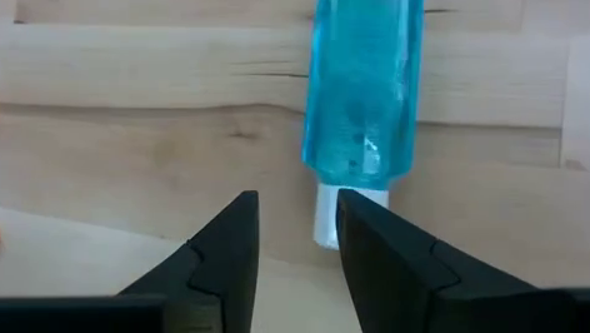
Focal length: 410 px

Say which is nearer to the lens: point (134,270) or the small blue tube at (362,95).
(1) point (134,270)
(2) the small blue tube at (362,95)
2

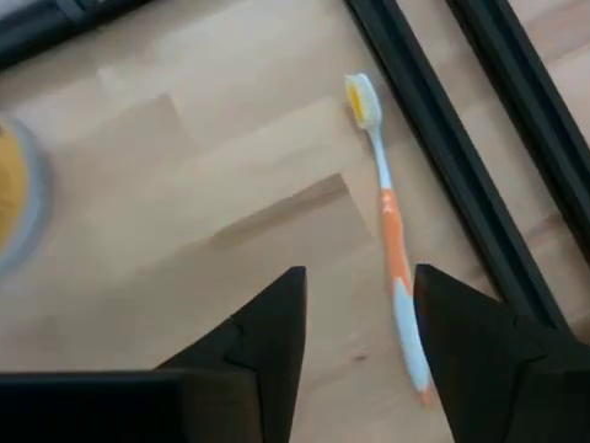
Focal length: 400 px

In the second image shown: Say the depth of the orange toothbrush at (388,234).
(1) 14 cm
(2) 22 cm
2

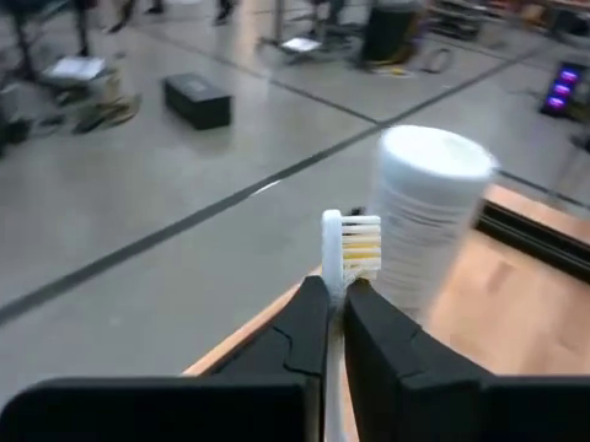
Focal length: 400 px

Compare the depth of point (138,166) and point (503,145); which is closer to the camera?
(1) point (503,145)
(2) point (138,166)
2

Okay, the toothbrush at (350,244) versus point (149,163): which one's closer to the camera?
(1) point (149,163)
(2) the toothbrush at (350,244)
2

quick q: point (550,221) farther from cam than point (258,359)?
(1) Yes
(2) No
1

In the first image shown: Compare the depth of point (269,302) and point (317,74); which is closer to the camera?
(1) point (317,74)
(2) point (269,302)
1

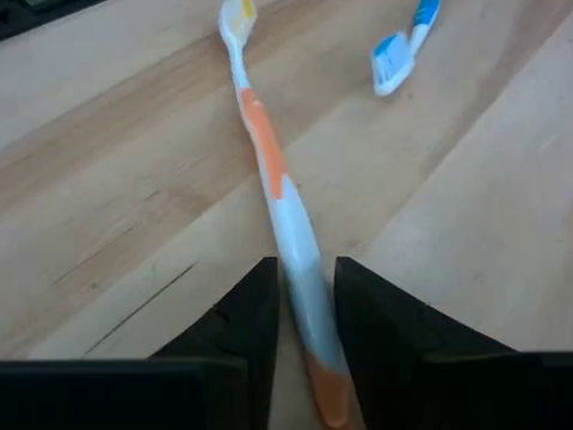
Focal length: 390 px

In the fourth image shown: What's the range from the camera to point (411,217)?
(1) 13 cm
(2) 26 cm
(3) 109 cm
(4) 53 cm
1

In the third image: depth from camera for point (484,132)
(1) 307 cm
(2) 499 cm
1

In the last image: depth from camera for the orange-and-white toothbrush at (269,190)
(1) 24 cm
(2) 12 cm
2

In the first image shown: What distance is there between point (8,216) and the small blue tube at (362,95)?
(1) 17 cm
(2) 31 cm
1

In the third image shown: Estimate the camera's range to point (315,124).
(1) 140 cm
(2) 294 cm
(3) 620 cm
2

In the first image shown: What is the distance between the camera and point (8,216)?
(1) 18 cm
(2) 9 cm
1

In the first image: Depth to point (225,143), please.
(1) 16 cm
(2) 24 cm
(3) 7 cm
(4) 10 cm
1

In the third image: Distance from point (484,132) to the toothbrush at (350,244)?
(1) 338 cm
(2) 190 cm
1

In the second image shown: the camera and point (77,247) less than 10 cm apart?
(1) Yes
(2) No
2

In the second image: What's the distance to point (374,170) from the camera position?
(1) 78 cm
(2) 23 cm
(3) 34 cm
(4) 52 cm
2

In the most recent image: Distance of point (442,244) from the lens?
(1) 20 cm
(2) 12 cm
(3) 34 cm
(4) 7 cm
2

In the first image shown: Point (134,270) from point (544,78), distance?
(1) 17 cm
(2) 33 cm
1

